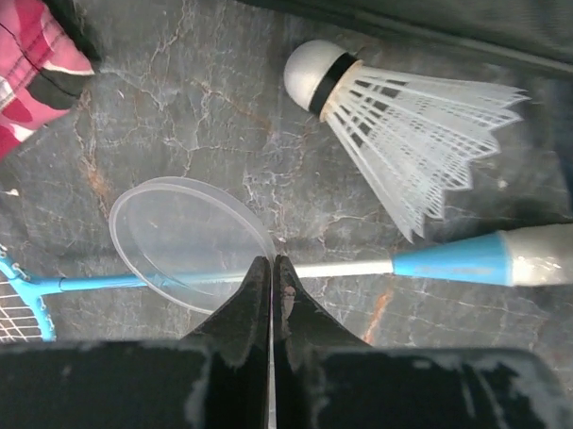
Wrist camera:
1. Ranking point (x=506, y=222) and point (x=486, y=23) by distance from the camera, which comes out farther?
point (x=506, y=222)
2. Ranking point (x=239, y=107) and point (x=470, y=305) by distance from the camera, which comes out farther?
point (x=470, y=305)
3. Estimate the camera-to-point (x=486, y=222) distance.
about 192 mm
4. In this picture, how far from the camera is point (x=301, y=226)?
about 210 mm
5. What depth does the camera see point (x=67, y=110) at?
about 185 mm
